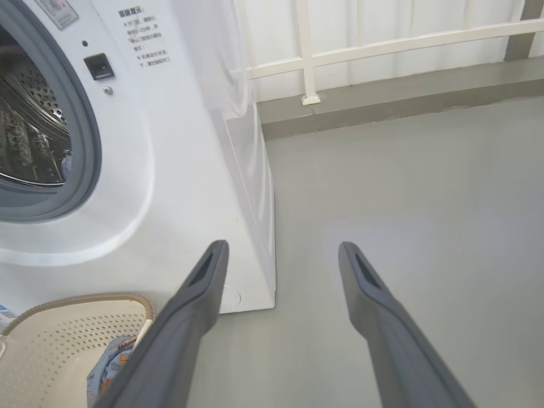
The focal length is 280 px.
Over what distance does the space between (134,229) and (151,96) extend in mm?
193

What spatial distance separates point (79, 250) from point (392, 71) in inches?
47.10

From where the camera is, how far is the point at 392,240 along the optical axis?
59.8cm

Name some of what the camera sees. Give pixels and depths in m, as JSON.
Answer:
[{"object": "basket", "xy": [59, 345], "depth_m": 0.500}, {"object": "white railing", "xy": [421, 39], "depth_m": 0.912}]

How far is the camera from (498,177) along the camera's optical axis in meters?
0.679

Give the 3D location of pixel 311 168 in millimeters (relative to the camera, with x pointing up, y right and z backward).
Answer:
(112, 124, -871)

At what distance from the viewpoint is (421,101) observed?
3.339ft

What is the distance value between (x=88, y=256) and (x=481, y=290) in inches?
25.45

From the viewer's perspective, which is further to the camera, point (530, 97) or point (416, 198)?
point (530, 97)

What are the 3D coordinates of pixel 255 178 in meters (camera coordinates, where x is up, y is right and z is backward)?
(0.041, -0.027, -0.459)

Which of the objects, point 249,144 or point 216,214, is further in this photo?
point 249,144

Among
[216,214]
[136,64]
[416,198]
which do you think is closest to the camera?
[136,64]

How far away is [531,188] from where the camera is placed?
2.042 feet

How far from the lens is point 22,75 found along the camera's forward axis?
50.9cm

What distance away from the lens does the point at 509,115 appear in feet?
2.918

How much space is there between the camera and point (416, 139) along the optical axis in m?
0.888

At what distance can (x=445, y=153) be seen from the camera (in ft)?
2.618

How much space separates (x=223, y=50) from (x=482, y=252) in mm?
578
